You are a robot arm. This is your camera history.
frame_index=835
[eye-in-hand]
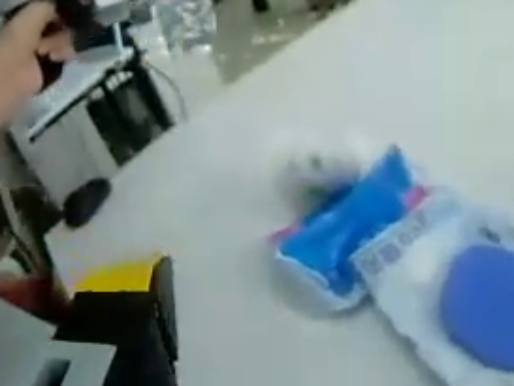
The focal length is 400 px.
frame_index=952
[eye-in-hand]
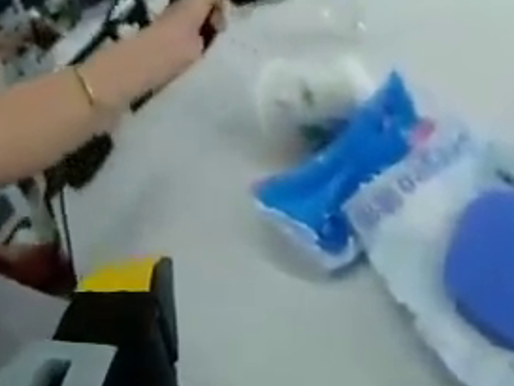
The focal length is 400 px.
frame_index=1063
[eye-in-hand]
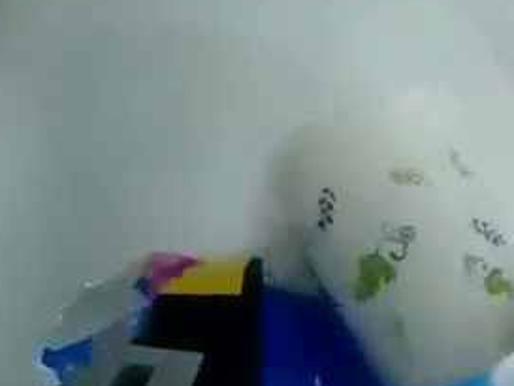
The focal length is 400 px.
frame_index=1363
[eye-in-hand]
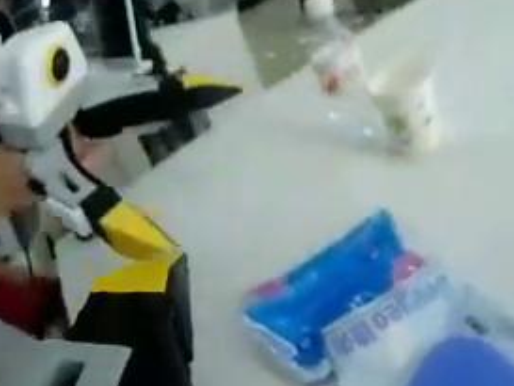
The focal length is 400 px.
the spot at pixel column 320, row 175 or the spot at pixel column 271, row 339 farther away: the spot at pixel column 320, row 175
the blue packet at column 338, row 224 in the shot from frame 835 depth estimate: 29.6 centimetres
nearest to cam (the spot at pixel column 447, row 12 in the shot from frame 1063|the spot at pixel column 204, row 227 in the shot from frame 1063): the spot at pixel column 204, row 227 in the shot from frame 1063
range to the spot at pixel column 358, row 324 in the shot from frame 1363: 24.9 centimetres
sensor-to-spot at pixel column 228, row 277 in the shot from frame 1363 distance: 38.3 centimetres
